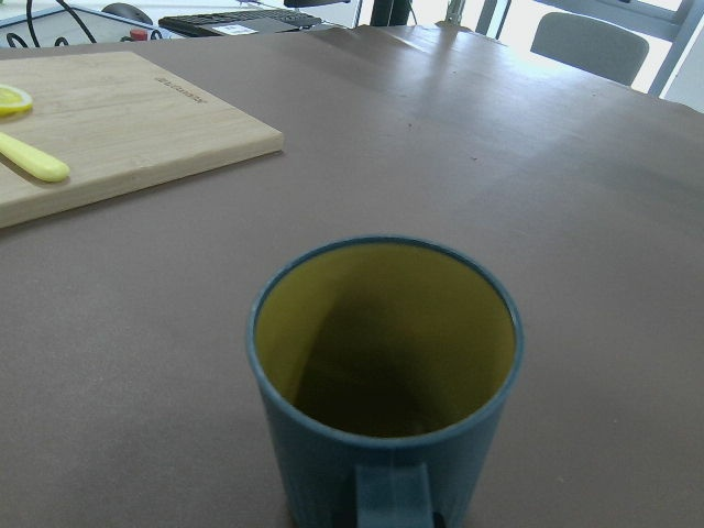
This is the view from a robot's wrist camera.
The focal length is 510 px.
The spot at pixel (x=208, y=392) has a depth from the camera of 24.3 centimetres.
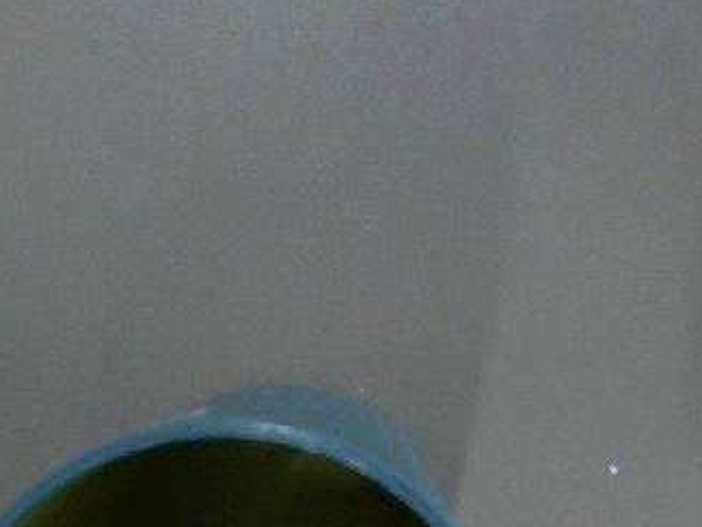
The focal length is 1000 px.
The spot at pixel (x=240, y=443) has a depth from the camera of 22.9 centimetres.
